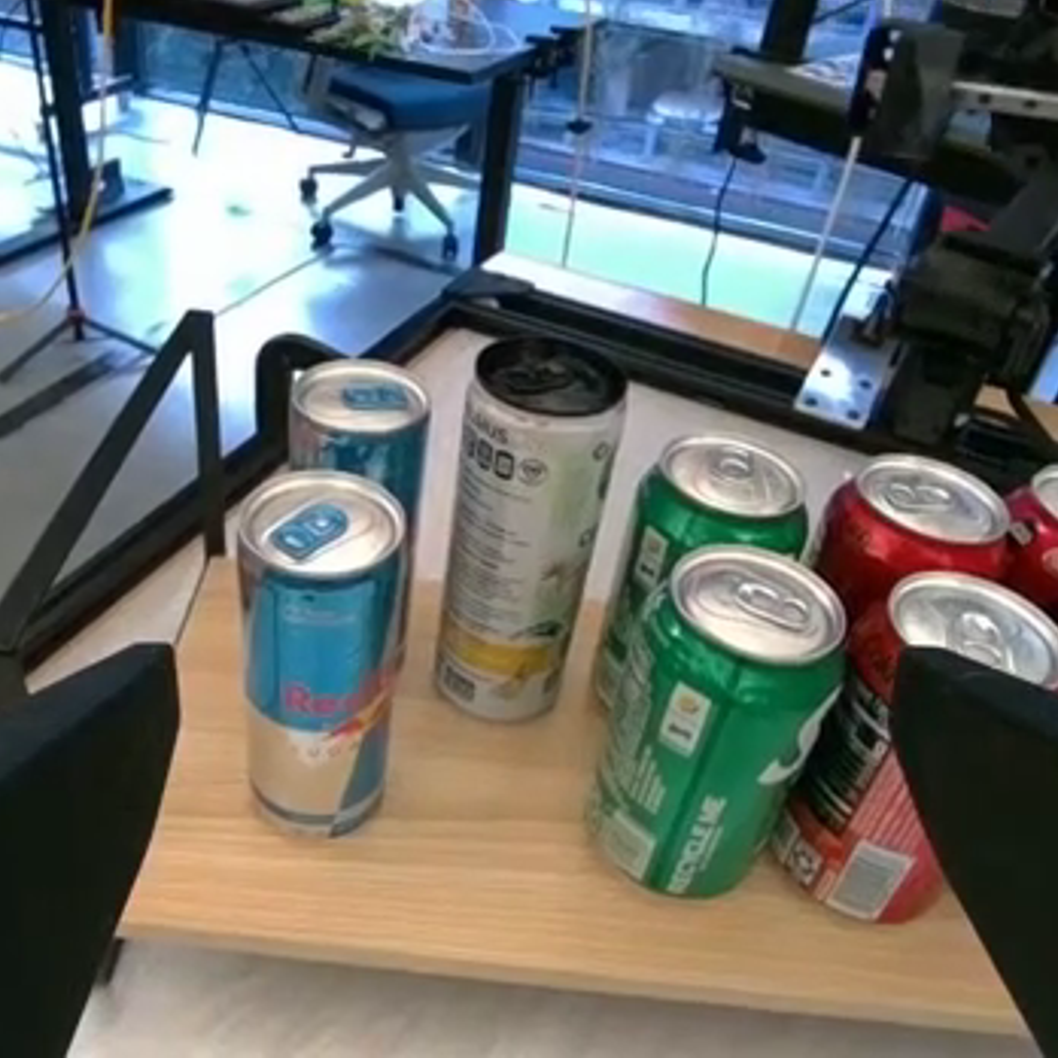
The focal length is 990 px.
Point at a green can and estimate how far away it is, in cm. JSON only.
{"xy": [728, 688], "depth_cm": 29.3}
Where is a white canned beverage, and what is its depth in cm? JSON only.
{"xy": [545, 390], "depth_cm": 33.9}
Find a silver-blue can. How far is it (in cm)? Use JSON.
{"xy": [323, 524], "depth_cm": 30.3}
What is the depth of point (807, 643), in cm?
29.4
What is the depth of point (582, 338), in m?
0.792
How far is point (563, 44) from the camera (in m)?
2.211
